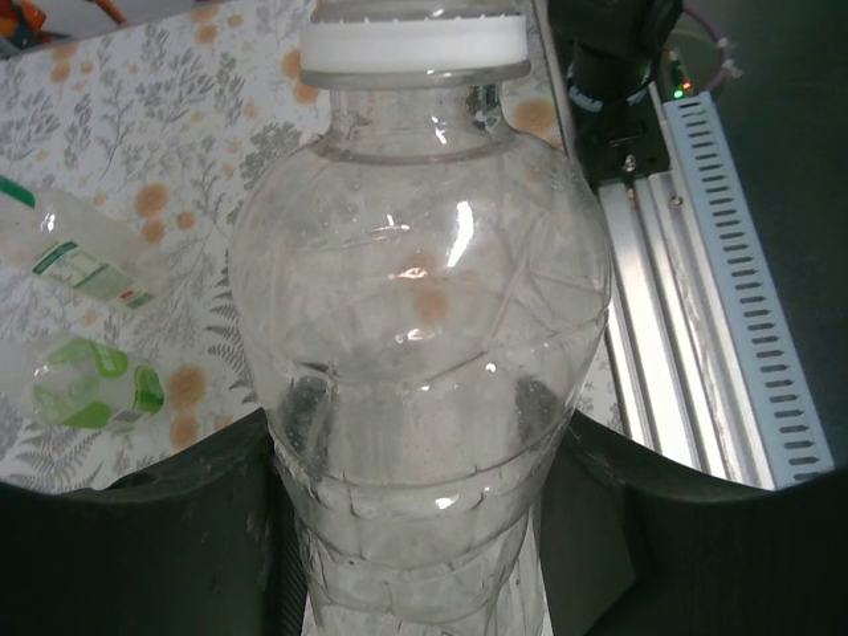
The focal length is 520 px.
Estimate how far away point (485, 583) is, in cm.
8.5
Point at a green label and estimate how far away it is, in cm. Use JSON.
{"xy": [149, 387], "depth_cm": 43.5}
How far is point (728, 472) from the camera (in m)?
0.369
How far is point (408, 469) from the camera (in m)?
0.071
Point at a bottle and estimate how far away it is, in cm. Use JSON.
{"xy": [62, 378], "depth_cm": 36.1}
